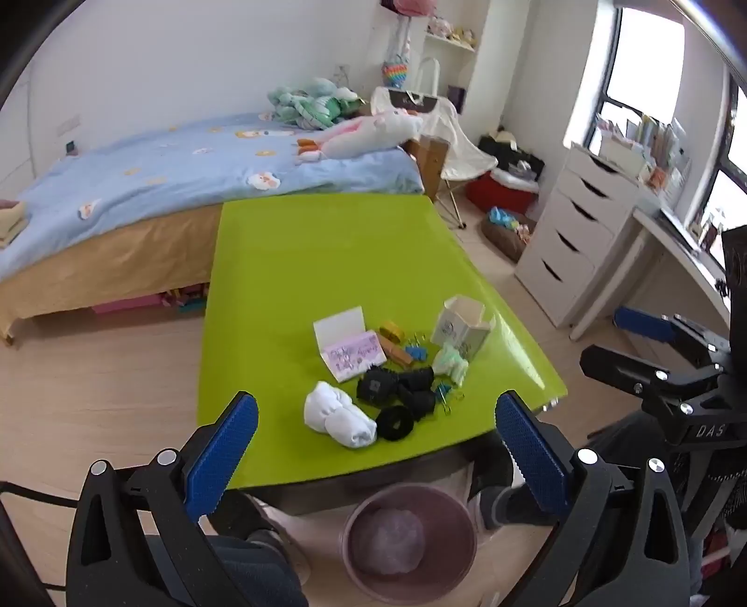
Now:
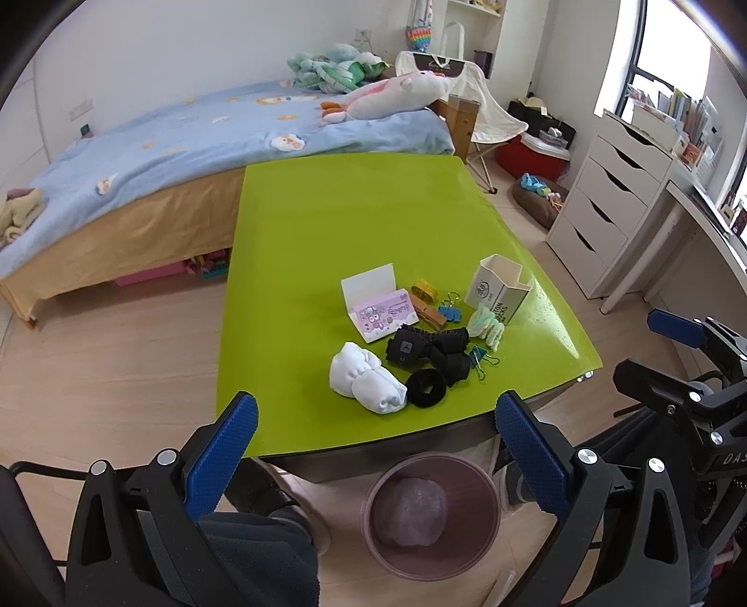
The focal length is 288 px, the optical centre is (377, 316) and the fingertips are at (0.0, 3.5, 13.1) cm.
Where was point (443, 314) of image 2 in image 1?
[410, 354]
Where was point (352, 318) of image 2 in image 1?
[324, 358]
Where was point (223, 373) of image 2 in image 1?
[202, 407]
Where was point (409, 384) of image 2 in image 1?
[379, 420]
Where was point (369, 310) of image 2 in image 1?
[340, 351]
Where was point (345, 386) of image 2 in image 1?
[318, 423]
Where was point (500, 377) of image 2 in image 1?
[465, 410]
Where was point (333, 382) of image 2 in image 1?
[307, 419]
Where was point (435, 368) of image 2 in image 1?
[403, 404]
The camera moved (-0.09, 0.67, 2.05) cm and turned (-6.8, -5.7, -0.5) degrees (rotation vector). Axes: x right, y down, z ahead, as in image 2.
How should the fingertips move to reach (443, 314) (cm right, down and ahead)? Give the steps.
Match in image 1: (410, 354)
Lens distortion: small
Without the rotation = (410, 354) rotated by (6.8, 5.7, 0.5) degrees = (439, 320)
Parallax in y = 320 - 314 = 6 px, too small to triangulate
Depth by eye ≈ 31.5 cm
Right of the camera ≈ 7.4 cm
Down from the camera ≈ -0.2 cm
Offset = (right, down, depth) - fingertips = (7.4, -0.2, 31.5) - (0.0, 3.5, 13.1) = (7.4, -3.7, 18.4) cm
Between the fingers? no
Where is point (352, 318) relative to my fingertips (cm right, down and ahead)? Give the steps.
Match in image 1: (324, 358)
Lens distortion: small
Without the rotation = (324, 358) rotated by (6.8, 5.7, 0.5) degrees = (353, 323)
Parallax in y = 323 - 318 = 5 px, too small to triangulate
Depth by eye ≈ 30.1 cm
Right of the camera = (x - centre x) * depth / focal length = (352 - 377) * 30.1 / 288 = -2.6 cm
Down from the camera = (y - centre y) * depth / focal length = (318 - 316) * 30.1 / 288 = 0.2 cm
Offset = (right, down, depth) - fingertips = (-2.6, 0.2, 30.1) - (0.0, 3.5, 13.1) = (-2.6, -3.3, 17.0) cm
Between the fingers? no
